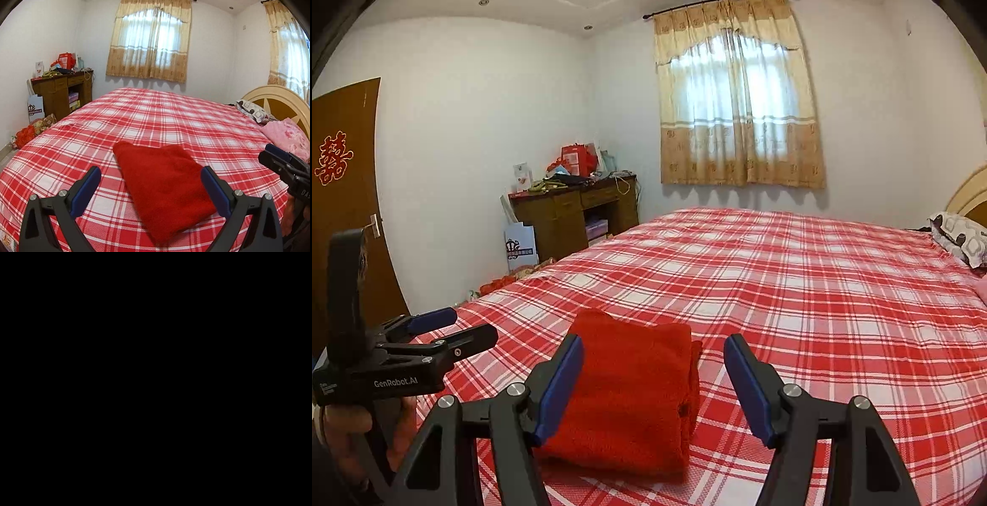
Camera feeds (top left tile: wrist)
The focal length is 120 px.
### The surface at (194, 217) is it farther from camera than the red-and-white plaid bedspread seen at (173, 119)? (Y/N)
N

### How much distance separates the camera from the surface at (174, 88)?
About 2.26m

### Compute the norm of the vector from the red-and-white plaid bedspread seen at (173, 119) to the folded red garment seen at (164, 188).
About 0.46m

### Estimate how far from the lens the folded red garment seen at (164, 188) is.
About 0.22m

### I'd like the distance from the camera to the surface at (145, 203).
About 0.19m

